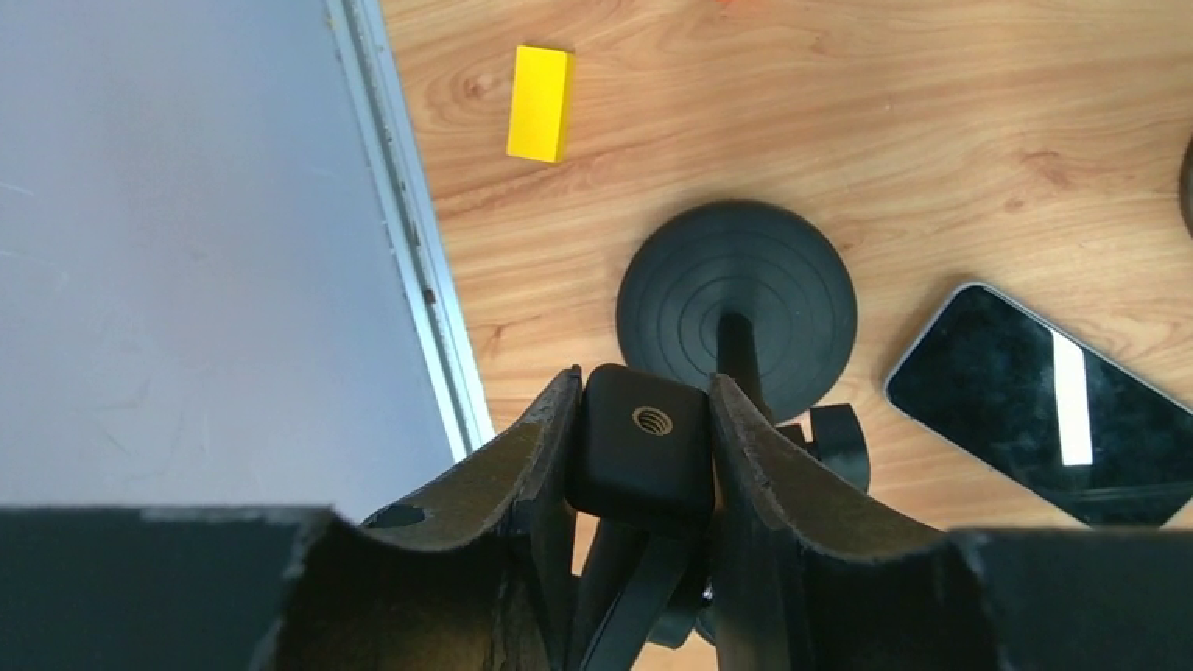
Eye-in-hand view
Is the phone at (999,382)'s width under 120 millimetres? Yes
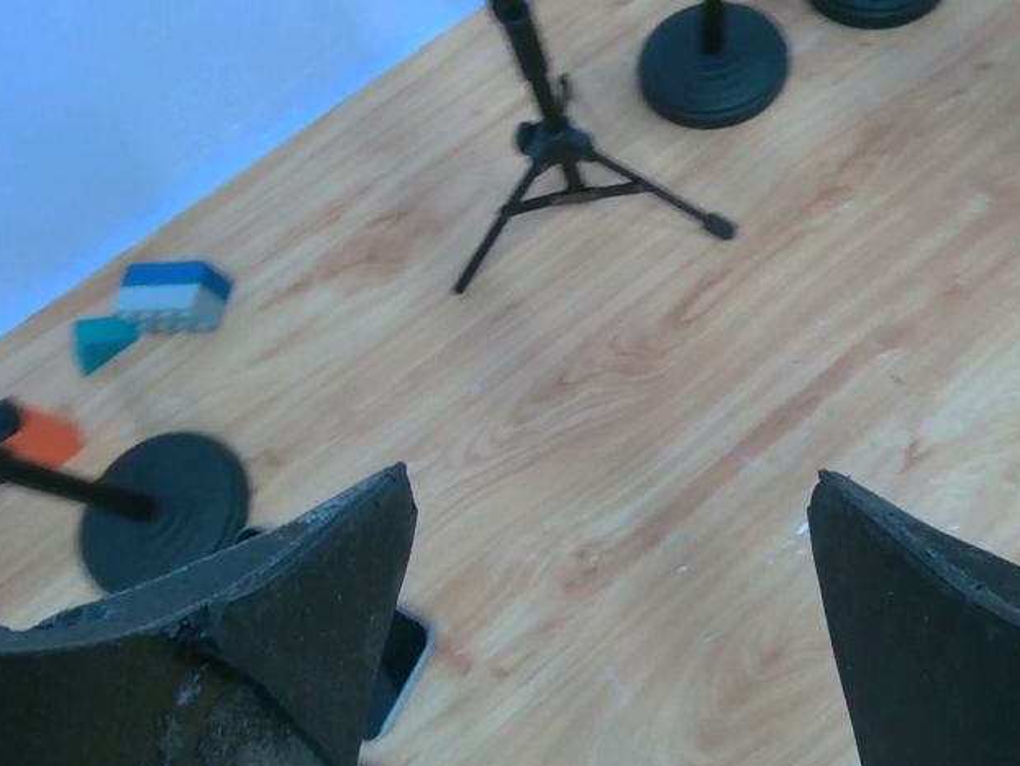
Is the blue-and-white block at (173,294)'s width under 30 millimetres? No
